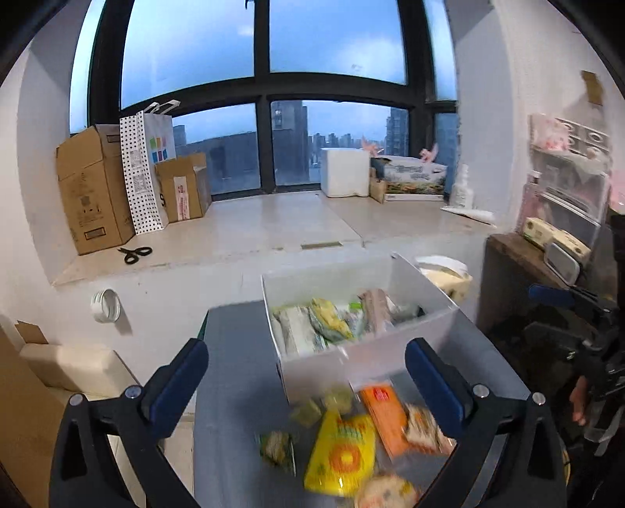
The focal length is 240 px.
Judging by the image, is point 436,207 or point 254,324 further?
point 436,207

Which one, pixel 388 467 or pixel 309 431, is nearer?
pixel 388 467

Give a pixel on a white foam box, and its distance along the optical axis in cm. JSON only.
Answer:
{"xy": [346, 172], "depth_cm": 80.2}

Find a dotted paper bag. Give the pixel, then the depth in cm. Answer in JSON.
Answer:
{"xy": [144, 172], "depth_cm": 55.4}

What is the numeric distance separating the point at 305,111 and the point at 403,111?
48.5cm

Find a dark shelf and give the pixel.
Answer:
(519, 273)

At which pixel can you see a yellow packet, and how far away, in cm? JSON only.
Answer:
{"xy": [340, 455], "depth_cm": 23.4}

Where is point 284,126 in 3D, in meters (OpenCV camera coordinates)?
(-0.098, -0.595, 0.863)

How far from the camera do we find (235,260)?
0.49 meters

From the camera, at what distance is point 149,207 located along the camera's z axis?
2.012 feet

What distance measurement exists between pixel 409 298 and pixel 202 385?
1.390 feet

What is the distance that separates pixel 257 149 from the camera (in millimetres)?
885

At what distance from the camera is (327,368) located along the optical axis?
11.65 inches

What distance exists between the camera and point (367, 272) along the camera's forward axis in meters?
0.49

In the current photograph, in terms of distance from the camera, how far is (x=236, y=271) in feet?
1.65

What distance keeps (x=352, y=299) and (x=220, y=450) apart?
1.293 ft

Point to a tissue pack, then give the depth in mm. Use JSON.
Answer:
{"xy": [449, 279], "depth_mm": 461}

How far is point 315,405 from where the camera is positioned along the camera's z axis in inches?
12.03

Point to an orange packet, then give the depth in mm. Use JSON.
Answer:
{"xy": [385, 410], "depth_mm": 286}

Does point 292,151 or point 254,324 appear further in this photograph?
point 292,151

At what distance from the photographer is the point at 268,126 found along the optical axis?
0.83m

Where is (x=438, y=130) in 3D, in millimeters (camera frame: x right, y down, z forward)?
(606, -653, 859)

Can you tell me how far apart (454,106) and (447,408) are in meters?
1.11
